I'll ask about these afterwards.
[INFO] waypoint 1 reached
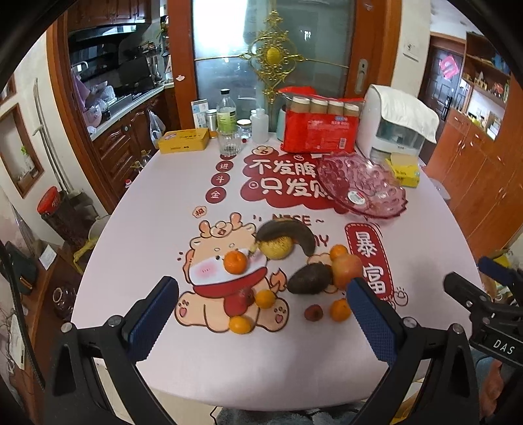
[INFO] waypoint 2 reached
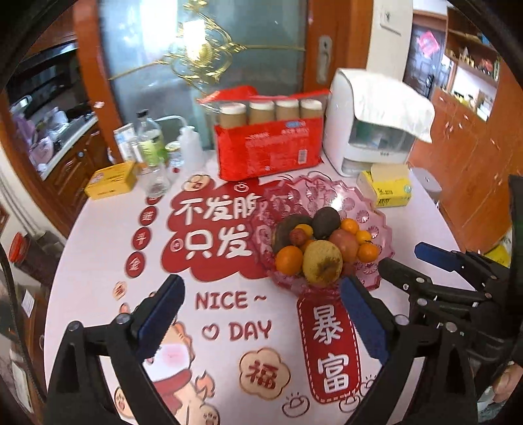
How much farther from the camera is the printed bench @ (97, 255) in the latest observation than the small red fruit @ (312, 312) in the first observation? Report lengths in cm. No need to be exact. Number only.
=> 7
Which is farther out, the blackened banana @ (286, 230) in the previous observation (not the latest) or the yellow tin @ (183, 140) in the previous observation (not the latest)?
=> yellow tin
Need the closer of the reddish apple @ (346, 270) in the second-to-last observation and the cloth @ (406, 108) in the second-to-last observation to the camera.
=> reddish apple
